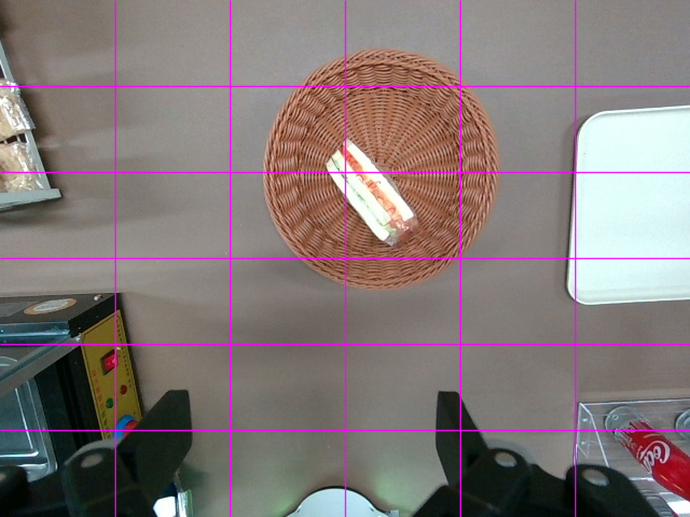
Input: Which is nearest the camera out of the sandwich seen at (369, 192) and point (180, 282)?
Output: the sandwich seen at (369, 192)
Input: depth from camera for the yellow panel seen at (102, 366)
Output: 575 mm
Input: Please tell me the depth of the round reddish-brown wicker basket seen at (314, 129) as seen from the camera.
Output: 550 mm
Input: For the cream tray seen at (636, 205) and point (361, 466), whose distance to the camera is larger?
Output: point (361, 466)
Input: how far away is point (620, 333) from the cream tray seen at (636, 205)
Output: 192 mm
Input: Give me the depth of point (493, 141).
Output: 502 mm
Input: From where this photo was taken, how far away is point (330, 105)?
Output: 540 mm
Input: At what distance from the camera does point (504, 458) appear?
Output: 103 mm
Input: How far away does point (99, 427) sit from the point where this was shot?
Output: 564 mm
